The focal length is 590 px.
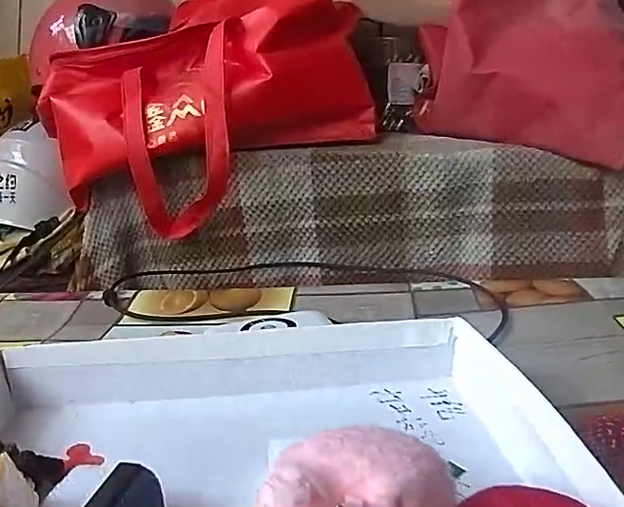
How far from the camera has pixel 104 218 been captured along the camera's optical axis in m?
0.68

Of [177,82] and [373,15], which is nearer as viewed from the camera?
[177,82]

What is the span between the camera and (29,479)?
0.23m

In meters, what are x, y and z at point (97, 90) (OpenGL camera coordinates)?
(-0.256, 0.191, -0.640)

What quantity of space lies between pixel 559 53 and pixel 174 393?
1.579 ft

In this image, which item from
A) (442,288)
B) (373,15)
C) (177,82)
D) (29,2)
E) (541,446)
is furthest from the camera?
(29,2)

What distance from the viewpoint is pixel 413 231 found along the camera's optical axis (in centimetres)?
61.7

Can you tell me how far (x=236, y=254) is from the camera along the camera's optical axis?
657mm

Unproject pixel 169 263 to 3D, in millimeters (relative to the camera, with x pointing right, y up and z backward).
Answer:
(-167, -11, -674)

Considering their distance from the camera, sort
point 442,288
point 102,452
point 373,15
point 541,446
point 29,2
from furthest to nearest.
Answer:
point 29,2 > point 373,15 > point 442,288 > point 102,452 > point 541,446

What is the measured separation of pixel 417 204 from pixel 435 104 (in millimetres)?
135

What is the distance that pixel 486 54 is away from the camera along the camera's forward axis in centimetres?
56.4

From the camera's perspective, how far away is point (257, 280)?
661 millimetres

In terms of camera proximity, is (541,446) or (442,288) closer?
(541,446)

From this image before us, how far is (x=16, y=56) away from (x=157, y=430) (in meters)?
0.94

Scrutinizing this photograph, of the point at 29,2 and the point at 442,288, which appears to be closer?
the point at 442,288

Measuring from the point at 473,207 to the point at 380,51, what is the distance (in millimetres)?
295

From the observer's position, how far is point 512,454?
0.26 metres

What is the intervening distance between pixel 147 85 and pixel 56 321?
0.28 m

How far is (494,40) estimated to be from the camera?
562mm

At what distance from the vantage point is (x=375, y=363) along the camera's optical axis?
34.4 cm

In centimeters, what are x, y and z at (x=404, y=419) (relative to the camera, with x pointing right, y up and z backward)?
(4.9, -9.0, -30.6)

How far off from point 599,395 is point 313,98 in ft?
1.42
